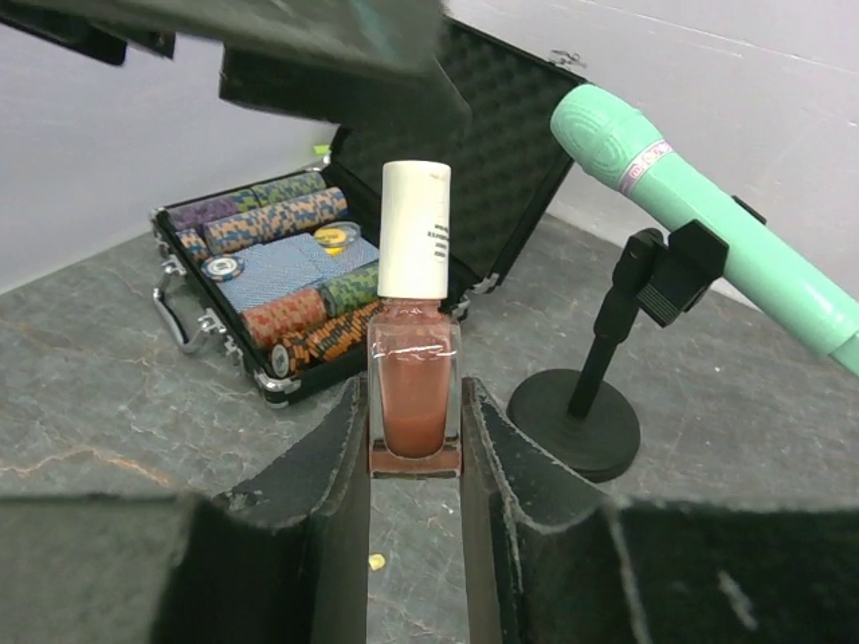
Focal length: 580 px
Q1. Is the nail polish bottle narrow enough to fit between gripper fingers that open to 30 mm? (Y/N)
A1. Y

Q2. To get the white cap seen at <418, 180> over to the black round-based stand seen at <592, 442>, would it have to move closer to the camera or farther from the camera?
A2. farther

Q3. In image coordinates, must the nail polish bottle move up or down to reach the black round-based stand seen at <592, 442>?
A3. down

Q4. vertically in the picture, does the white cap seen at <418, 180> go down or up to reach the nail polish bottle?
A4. down

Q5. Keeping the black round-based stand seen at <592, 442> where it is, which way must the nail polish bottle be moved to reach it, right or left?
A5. right

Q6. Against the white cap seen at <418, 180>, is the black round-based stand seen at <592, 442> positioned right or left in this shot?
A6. right

